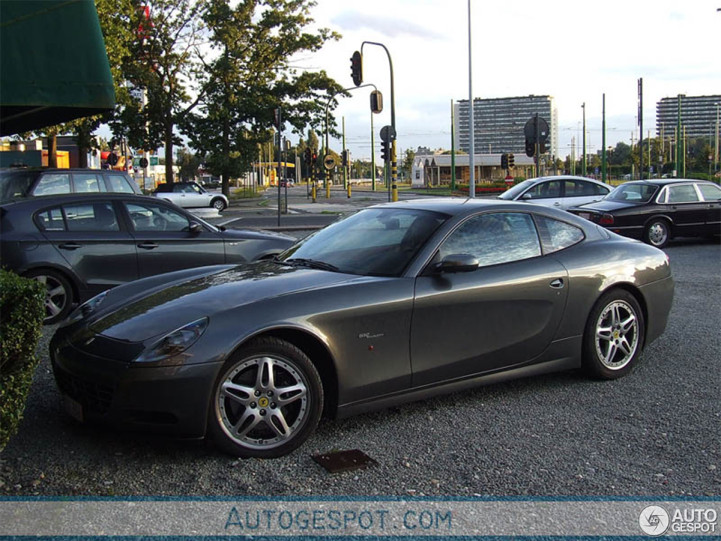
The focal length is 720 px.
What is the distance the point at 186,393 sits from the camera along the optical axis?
11.7 ft

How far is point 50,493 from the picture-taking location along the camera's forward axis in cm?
335

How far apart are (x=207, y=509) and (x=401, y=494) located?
0.88 meters

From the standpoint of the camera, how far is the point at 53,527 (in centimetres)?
302

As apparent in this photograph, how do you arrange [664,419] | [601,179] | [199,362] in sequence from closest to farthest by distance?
1. [199,362]
2. [664,419]
3. [601,179]

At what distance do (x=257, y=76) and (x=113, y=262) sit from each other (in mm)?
35270

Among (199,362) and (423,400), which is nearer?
(199,362)

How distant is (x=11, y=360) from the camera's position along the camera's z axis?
10.9ft

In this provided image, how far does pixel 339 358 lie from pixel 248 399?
0.55 m

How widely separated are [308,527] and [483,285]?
79.4 inches

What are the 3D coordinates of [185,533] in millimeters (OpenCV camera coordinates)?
(-727, 1091, 2990)

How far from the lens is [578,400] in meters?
4.75

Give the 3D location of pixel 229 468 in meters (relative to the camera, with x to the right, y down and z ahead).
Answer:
(-0.66, 1.00, 3.66)

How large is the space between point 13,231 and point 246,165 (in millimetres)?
34217

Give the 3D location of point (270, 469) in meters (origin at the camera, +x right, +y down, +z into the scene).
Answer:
(-0.45, 1.00, 3.64)

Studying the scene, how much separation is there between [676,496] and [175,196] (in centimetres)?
3292

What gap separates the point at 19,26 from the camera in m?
4.20

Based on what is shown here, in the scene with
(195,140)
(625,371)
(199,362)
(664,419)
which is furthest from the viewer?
(195,140)

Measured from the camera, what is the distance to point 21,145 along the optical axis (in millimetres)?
57719

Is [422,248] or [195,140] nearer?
[422,248]

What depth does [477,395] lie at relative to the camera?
15.9 ft

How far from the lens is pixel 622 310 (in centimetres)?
523

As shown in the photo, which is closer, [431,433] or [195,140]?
[431,433]
